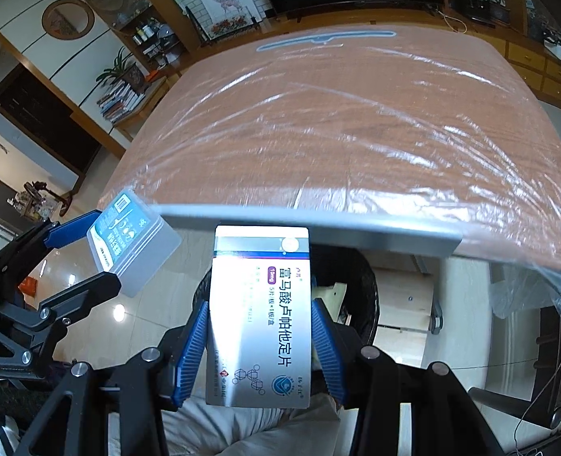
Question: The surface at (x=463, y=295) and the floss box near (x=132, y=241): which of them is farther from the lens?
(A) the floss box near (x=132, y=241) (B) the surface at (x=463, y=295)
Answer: B

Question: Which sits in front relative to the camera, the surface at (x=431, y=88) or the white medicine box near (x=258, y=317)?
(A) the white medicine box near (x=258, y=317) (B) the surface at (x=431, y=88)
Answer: A

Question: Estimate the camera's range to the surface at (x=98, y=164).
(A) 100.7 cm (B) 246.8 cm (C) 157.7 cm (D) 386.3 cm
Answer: B

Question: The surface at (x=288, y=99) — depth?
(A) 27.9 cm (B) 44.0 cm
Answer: A

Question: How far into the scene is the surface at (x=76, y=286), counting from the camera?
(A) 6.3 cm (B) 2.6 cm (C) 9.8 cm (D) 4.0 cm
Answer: C

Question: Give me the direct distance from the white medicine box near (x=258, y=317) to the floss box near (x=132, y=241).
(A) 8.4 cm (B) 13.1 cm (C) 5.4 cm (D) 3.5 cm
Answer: A

